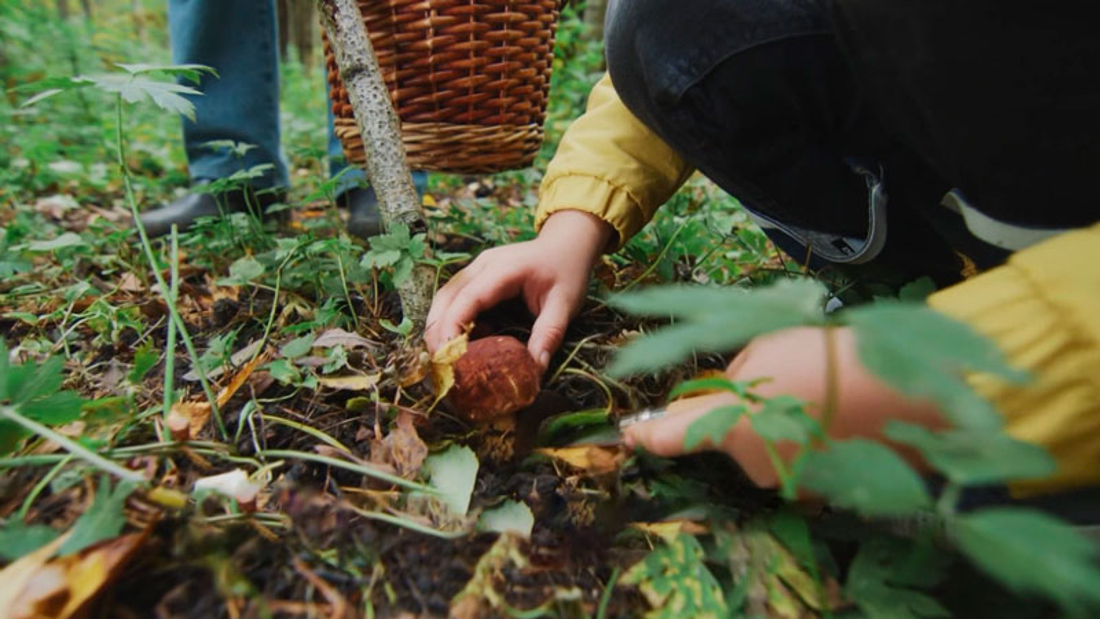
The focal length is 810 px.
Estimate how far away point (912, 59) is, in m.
0.55
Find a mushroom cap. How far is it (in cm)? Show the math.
Location: (494, 378)
Edges: (453, 406), (530, 354)
Size in the image = sqrt((530 - 453)^2 + (406 - 354)^2) = 93 px
Physical size: about 6.5 cm
Depth = focal length * physical size / size in the image = 810 * 6.5 / 93 = 56.6 cm
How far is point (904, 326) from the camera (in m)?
0.33
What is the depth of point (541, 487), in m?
0.55
